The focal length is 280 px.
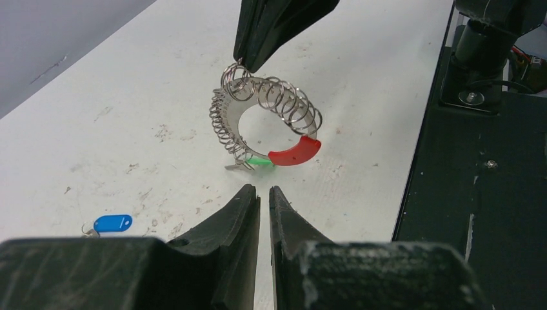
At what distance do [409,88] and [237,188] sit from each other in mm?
289

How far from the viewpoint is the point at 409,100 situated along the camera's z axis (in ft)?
1.295

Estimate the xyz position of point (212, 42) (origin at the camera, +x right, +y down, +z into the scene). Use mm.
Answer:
(-122, -239, 572)

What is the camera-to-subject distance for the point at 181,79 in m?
0.512

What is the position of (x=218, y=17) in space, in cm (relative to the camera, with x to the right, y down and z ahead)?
(-12.1, -32.3, 63.5)

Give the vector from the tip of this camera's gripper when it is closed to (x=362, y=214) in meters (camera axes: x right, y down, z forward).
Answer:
(0.105, 0.045, 0.157)

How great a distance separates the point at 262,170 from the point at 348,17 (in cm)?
38.7

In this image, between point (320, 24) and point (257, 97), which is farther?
point (320, 24)

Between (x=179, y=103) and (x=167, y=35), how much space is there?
24.9 centimetres

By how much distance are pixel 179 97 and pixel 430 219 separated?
1.352 ft

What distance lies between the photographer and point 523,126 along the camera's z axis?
0.339 meters

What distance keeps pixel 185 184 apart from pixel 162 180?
35 mm

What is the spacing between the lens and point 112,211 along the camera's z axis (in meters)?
0.360

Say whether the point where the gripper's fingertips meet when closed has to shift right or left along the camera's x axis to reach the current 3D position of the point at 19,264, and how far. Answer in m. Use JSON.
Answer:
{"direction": "left", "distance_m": 0.024}

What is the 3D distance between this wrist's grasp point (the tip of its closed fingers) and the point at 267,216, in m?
0.181

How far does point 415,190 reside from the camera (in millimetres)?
314

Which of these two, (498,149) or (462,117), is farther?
(462,117)

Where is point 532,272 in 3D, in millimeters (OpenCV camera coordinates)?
(234, 103, 249)

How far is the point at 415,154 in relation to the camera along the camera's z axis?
0.343 meters

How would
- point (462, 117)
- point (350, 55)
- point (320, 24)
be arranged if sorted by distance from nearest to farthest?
point (462, 117)
point (350, 55)
point (320, 24)

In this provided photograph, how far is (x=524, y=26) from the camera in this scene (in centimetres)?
31.6

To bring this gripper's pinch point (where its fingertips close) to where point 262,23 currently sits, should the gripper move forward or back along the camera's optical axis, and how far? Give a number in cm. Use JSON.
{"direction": "forward", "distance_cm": 2.1}

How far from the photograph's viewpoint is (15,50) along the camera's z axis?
0.546m

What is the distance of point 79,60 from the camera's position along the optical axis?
61.2cm

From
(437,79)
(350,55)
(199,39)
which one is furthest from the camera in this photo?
(199,39)

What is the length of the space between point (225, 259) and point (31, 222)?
1.431ft
